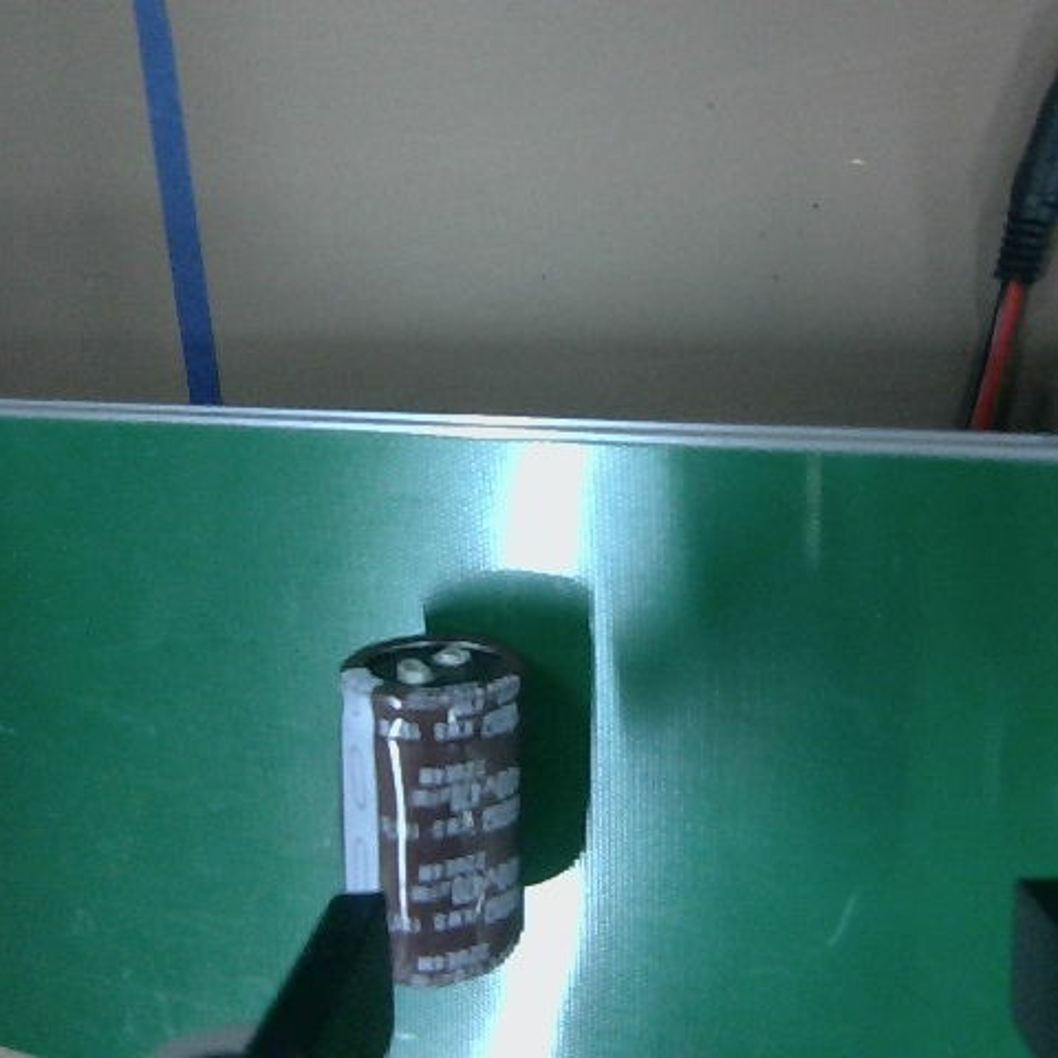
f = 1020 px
the capacitor at pixel <428, 704> est. width ... 1.1 in
length (the capacitor at pixel <428, 704>) ... 2.2 in
